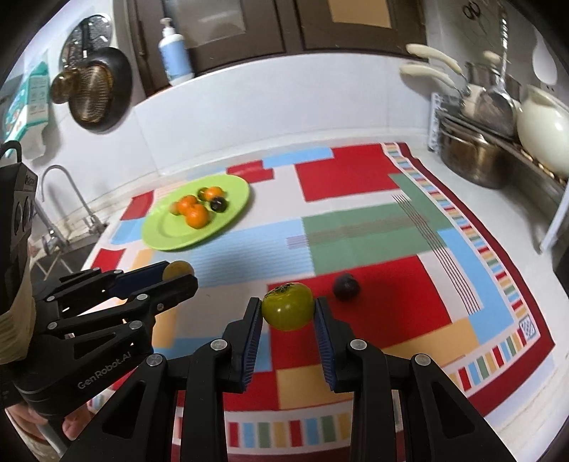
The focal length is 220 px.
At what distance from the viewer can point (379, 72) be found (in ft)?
1.121

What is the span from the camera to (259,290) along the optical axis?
241 mm

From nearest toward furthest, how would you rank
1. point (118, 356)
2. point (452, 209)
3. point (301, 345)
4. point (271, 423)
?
point (118, 356) < point (271, 423) < point (301, 345) < point (452, 209)

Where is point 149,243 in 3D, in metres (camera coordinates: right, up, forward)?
(-0.226, 0.001, 0.309)

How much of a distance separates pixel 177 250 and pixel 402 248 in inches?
12.70

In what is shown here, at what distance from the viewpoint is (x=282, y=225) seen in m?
0.316

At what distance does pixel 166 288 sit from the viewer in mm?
126

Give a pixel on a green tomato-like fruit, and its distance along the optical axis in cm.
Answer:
(288, 309), 10.9 cm

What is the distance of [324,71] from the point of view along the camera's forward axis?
348 mm

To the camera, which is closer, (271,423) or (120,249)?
(271,423)

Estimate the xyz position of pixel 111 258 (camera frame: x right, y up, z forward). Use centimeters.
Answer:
(-34.8, -2.7, 33.0)

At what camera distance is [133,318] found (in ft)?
0.289

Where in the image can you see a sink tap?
(79,198)

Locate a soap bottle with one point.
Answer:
(174, 53)

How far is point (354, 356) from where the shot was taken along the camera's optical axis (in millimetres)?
69

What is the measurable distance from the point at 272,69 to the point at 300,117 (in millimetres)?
128

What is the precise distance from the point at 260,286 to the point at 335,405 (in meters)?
0.150

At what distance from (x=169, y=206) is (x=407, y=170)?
1.630ft

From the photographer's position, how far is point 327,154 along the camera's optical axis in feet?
1.479

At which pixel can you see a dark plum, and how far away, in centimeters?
[346, 285], 20.3 centimeters
